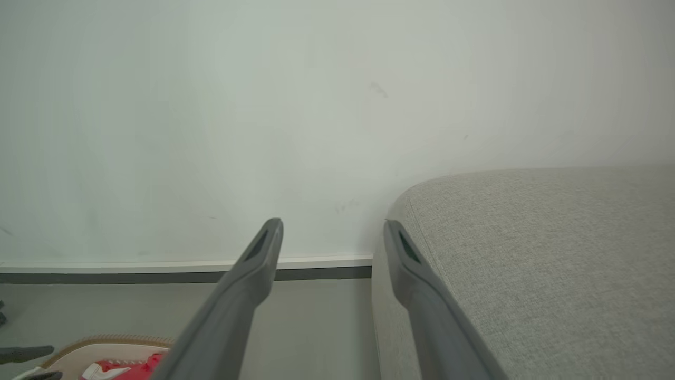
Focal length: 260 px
distance camera the pale wall at pixel column 263, row 105
A: 79.1 centimeters B: 22.9 centimeters C: 42.6 centimeters
C
Find the distance between the surface at column 56, row 134 and the camera.
A: 44.8 centimeters B: 68.1 centimeters C: 19.4 centimeters D: 29.5 centimeters
A
the surface at column 586, row 268 further from lens than the surface at column 413, row 229
A: Yes B: No
B
From where the camera sits, does the surface at column 287, row 83 lie nearer than the surface at column 521, row 331?
A: Yes B: No
B
Find the depth of the surface at column 582, row 115.
A: 42.6 centimeters B: 21.4 centimeters C: 10.7 centimeters D: 5.4 centimeters
A
